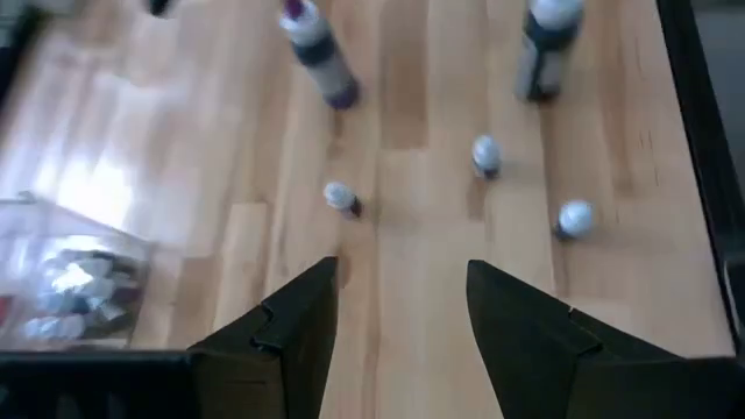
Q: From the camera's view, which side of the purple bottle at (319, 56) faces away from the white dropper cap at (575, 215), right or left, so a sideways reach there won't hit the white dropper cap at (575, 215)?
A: left
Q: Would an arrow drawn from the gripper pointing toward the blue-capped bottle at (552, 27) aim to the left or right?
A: right
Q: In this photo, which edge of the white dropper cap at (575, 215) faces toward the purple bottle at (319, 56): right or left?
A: left
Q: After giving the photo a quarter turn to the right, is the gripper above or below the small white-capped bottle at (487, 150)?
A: above
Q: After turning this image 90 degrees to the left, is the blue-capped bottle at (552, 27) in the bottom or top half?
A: top
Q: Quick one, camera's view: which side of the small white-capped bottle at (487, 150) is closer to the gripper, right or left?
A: left
